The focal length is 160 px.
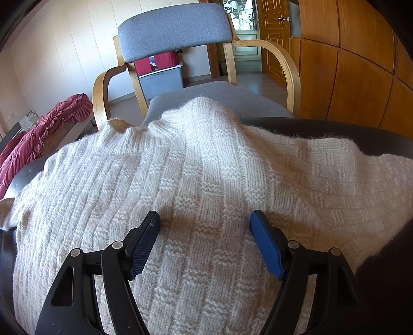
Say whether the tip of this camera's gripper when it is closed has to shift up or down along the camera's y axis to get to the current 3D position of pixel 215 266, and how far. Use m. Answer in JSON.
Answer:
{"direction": "down", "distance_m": 0.027}

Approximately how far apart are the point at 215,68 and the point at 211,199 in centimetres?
234.0

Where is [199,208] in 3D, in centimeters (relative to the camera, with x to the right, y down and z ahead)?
(-0.4, 2.8, 12.3)

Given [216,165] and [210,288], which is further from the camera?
[216,165]

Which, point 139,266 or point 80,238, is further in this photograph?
point 80,238

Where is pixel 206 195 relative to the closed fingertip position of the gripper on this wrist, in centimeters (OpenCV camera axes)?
(0.2, -1.8, 0.1)

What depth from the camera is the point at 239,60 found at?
8.052 feet

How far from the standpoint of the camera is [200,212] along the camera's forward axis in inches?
4.75

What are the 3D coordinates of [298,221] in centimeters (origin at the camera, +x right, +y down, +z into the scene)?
(7.6, 3.9, 10.7)

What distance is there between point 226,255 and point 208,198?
48 millimetres

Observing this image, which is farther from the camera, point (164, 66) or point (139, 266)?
point (164, 66)

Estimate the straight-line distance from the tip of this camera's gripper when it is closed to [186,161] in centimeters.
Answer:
5.8

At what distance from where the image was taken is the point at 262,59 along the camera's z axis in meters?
1.846

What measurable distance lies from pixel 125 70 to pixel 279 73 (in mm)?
1781

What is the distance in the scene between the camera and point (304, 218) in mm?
107

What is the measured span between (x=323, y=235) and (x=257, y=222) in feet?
0.220

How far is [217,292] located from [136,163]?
14.8 centimetres

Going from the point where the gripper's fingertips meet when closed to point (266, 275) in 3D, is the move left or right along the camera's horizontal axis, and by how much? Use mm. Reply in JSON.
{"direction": "right", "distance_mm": 42}

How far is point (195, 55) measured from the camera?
1733 mm

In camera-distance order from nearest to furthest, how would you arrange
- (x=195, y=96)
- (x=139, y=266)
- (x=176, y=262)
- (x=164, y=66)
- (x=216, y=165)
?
(x=139, y=266) < (x=176, y=262) < (x=216, y=165) < (x=195, y=96) < (x=164, y=66)

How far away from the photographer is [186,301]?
80 millimetres

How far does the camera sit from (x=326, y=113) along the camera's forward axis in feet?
2.428

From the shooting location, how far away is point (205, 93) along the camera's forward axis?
505mm

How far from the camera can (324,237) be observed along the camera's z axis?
0.316 feet

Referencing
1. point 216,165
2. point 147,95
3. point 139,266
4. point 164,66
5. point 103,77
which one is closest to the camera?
point 139,266

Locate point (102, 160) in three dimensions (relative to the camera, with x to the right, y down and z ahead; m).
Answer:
(-0.133, -0.016, 0.178)

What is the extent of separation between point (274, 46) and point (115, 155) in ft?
1.558
